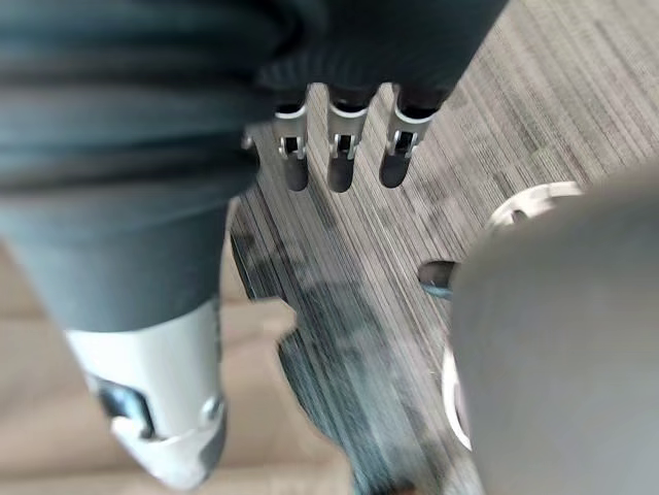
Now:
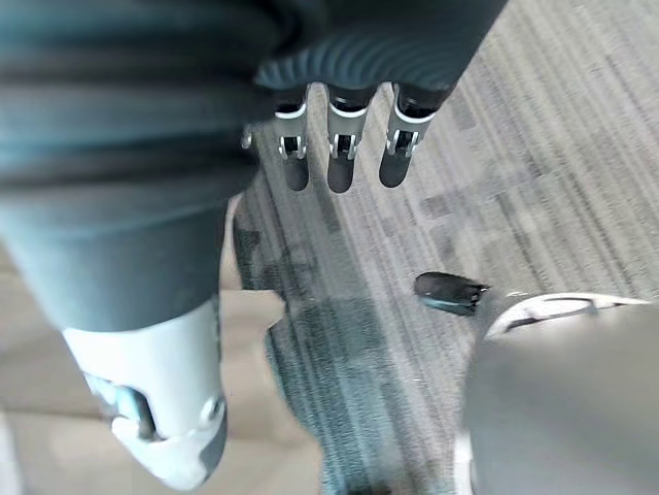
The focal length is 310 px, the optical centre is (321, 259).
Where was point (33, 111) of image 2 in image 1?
on the gripper
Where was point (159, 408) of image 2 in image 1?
on the gripper
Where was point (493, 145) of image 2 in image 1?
[486, 124]
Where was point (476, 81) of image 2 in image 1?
hidden
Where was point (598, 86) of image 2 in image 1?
[588, 53]
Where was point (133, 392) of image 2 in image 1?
on the gripper
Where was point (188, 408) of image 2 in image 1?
on the gripper
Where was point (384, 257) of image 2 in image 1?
[384, 249]
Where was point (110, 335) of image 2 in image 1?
on the gripper
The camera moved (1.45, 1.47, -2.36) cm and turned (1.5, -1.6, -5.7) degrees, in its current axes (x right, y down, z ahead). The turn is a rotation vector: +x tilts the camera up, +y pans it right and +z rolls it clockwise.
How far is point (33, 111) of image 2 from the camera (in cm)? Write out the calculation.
Same point in image 1: it moves with the camera, so can't triangulate
Depth by eye: about 4.0 cm
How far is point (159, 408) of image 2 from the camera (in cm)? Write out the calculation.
Same point in image 1: it moves with the camera, so can't triangulate
Depth by eye: about 7.0 cm
